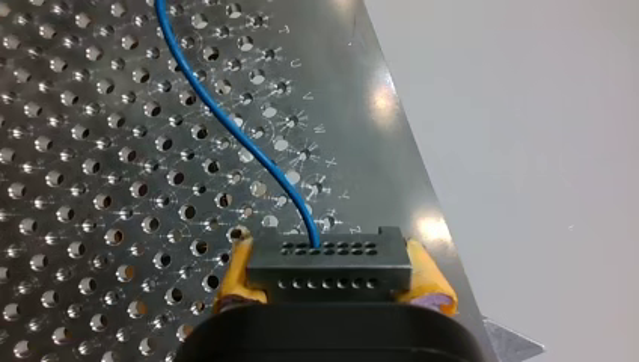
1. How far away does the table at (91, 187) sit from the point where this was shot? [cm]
~24.4 centimeters
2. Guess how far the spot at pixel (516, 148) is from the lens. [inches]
~10.5 inches
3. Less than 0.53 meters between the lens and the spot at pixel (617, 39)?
yes
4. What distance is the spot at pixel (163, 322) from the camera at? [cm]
~23.9 centimeters
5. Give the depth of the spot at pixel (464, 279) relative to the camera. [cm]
~24.9 centimeters
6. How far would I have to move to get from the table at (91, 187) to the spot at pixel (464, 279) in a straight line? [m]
~0.208 meters
